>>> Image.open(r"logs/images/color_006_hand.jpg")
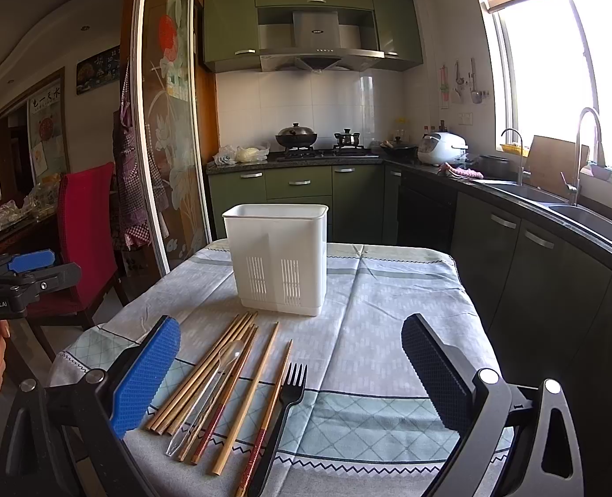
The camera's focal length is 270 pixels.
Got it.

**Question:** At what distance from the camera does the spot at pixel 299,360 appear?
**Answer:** 33 centimetres.

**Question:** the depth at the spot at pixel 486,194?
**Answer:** 88 centimetres.

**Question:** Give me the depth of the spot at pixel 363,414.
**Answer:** 25 centimetres.

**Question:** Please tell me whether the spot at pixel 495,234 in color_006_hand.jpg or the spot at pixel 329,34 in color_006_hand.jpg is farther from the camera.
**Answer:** The spot at pixel 329,34 in color_006_hand.jpg.

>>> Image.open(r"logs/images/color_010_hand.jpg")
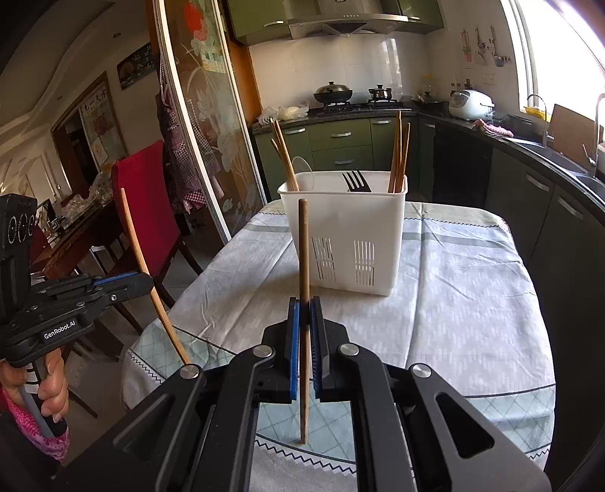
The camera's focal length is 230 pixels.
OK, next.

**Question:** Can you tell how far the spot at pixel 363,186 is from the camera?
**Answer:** 28 centimetres.

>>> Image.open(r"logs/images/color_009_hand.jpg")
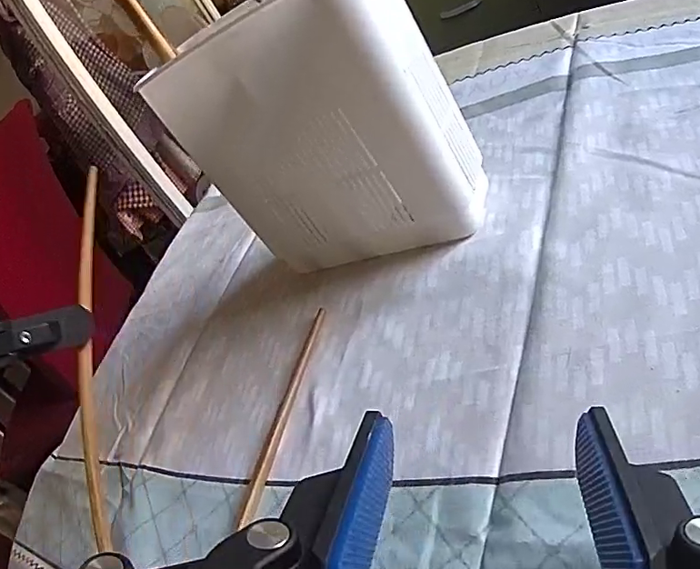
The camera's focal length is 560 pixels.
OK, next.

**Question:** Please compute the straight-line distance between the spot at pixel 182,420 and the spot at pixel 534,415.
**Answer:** 22 centimetres.

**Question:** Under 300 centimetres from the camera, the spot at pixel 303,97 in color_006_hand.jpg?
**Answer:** Yes.

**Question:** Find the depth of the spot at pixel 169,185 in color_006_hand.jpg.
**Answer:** 117 centimetres.

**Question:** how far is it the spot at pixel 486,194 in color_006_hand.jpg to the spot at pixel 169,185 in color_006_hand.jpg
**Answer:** 140 centimetres.

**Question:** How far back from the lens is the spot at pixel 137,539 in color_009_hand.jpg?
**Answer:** 28 centimetres.

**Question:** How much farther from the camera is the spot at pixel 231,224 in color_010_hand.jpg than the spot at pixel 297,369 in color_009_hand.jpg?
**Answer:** 88 centimetres.

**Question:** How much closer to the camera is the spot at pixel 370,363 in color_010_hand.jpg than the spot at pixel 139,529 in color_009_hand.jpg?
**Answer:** 22 centimetres.

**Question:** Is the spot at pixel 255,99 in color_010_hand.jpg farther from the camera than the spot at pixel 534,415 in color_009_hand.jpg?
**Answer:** Yes.

